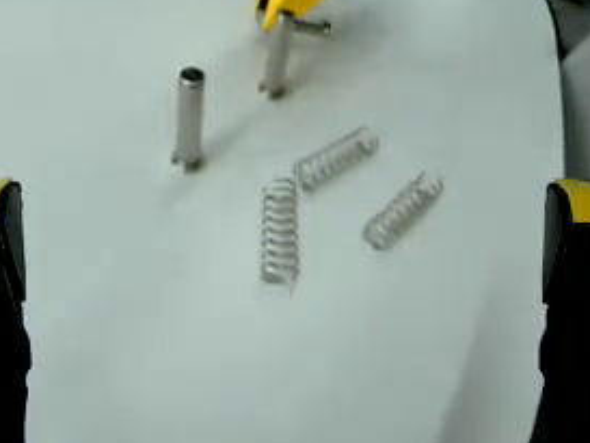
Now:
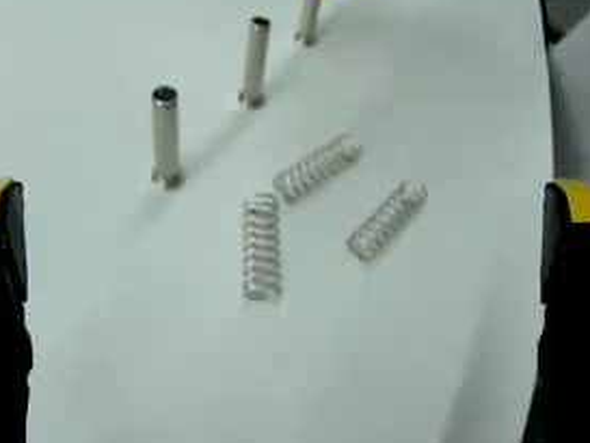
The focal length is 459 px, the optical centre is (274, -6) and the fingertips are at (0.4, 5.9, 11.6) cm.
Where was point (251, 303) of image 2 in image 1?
[267, 286]
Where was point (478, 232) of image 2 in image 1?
[490, 225]
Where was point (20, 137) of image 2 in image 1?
[37, 121]
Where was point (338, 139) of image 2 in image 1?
[356, 131]
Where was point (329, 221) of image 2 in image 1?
[346, 209]
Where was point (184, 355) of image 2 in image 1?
[198, 337]
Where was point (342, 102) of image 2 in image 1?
[360, 96]
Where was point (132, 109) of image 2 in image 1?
[150, 97]
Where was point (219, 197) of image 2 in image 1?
[238, 182]
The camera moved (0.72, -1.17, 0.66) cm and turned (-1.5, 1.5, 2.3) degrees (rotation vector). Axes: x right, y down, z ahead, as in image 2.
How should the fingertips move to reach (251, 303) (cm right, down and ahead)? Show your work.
Match in image 1: (267, 286)
Lens distortion: too large to triangulate
Depth ≈ 16.1 cm
Right of the camera ≈ -1.0 cm
Down from the camera ≈ 13.0 cm
From the fingertips = (right, down, depth) − fingertips = (-1.0, 13.0, 16.1) − (0.4, 5.9, 11.6) = (-1.4, 7.1, 4.5) cm
Between the fingers? no
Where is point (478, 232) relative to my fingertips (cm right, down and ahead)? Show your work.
Match in image 1: (490, 225)
Lens distortion: large, but it has little effect on this depth
With the camera's turn undone = (490, 225) rotated by (1.5, -1.5, -2.3) degrees = (482, 199)
Shift in y = 199 − 232 = -33 px
Pixels from centre = 199 − (-6) = 205 px
Depth = (focal length × move down − pixels from centre × move ahead) ÷ shift = (459 × (-1.17) − 205 × 0.66) ÷ (-33) = (-537.03 − 135.3) ÷ (-33) = -672.33 ÷ (-33) = 20.4 cm
Right of the camera ≈ 10.9 cm
Down from the camera ≈ 12.8 cm
From the fingertips = (right, down, depth) − fingertips = (10.9, 12.8, 20.4) − (0.4, 5.9, 11.6) = (10.5, 6.9, 8.8) cm
Between the fingers? no
